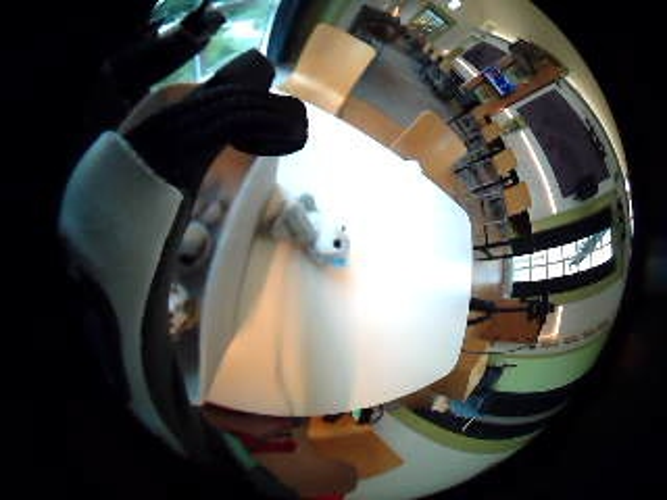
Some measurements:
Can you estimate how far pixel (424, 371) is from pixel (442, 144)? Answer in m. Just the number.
1.050

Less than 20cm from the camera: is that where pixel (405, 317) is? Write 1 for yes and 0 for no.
0

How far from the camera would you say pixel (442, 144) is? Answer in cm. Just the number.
67.4

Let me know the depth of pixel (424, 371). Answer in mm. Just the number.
373

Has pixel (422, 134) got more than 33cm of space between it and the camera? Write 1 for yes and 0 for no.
1

